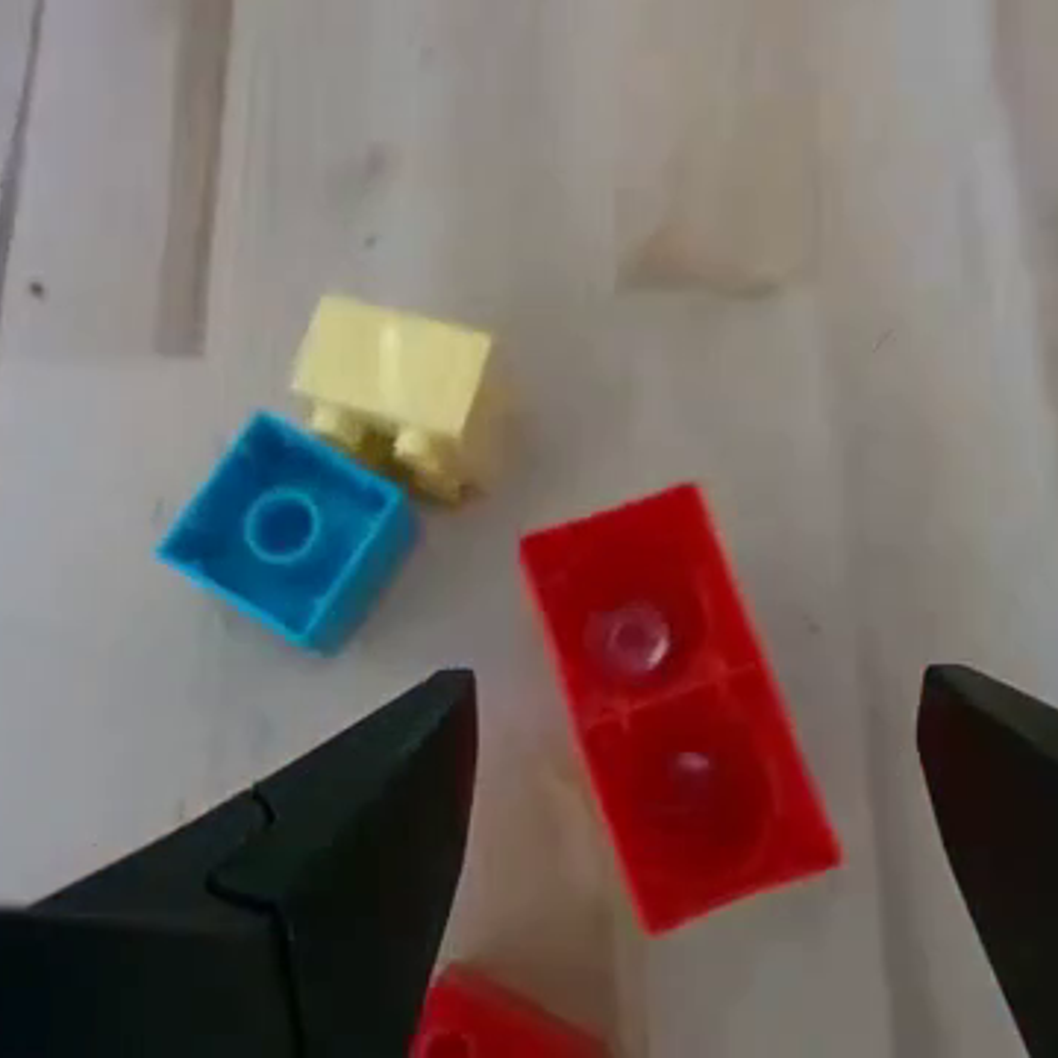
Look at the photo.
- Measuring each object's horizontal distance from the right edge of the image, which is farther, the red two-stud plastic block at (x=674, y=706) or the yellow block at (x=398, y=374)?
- the yellow block
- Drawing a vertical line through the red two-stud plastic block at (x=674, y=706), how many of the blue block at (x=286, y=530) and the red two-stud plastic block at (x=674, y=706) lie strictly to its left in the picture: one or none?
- one
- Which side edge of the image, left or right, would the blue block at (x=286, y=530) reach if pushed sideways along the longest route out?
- right
